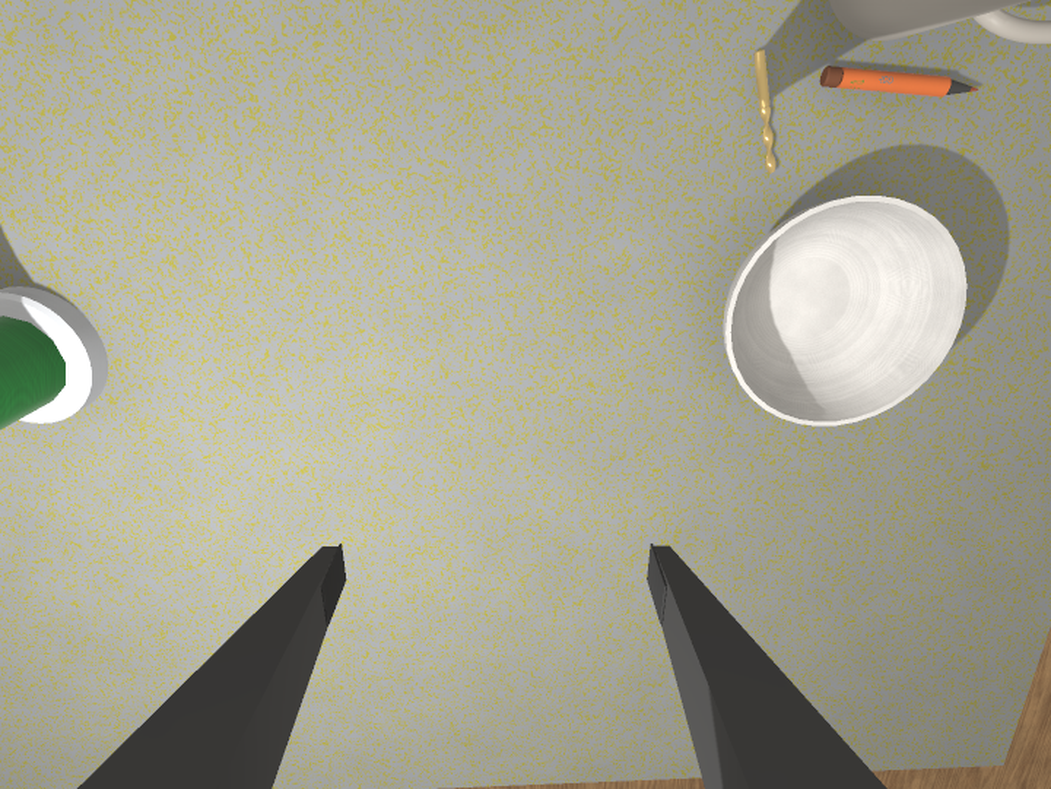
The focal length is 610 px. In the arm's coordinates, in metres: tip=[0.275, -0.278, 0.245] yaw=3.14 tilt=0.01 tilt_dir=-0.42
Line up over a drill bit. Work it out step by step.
Drill bit: at (764, 107)
Spot straight below the gripper: (513, 316)
Error right in the picture ~ 0.145 m
Error up in the picture ~ 0.126 m
Picture right, in the arm's axes = (cos(yaw), sin(yaw)) = (cos(3.14), sin(3.14)) = (-1.000, 0.002)
Picture up, in the arm's axes = (-sin(yaw), cos(yaw)) = (-0.002, -1.000)
Move = error right * picture right + error up * picture up = 0.145 * (-1.000, 0.002) + 0.126 * (-0.002, -1.000) = (-0.145, -0.126) m
Goal = tip + move = (0.275, -0.278) + (-0.145, -0.126) = (0.130, -0.404) m
Distance to move = sqrt((-0.145)**2 + (-0.126)**2) = 0.192 m
Lined up already (within 0.02 m)? 0.192 >= 0.02, so no
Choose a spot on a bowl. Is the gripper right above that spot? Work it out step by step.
Bowl: at (844, 310)
Spot straight below the gripper: (513, 316)
Error right in the picture ~ 0.216 m
Error up in the picture ~ 0.007 m
Picture right, in the arm's axes = (cos(yaw), sin(yaw)) = (cos(3.14), sin(3.14)) = (-1.000, 0.002)
Picture up, in the arm's axes = (-sin(yaw), cos(yaw)) = (-0.002, -1.000)
Move = error right * picture right + error up * picture up = 0.216 * (-1.000, 0.002) + 0.007 * (-0.002, -1.000) = (-0.216, -0.007) m
Goal = tip + move = (0.275, -0.278) + (-0.216, -0.007) = (0.059, -0.285) m
Distance to move = sqrt((-0.216)**2 + (-0.007)**2) = 0.216 m
Lined up (within 0.02 m)? 0.216 >= 0.02, so no
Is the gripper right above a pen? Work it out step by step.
Pen: at (891, 82)
Spot straight below the gripper: (513, 316)
Error right in the picture ~ 0.212 m
Error up in the picture ~ 0.139 m
Picture right, in the arm's axes = (cos(yaw), sin(yaw)) = (cos(3.14), sin(3.14)) = (-1.000, 0.002)
Picture up, in the arm's axes = (-sin(yaw), cos(yaw)) = (-0.002, -1.000)
Move = error right * picture right + error up * picture up = 0.212 * (-1.000, 0.002) + 0.139 * (-0.002, -1.000) = (-0.212, -0.139) m
Goal = tip + move = (0.275, -0.278) + (-0.212, -0.139) = (0.063, -0.417) m
Distance to move = sqrt((-0.212)**2 + (-0.139)**2) = 0.254 m
Lined up (within 0.02 m)? 0.254 >= 0.02, so no
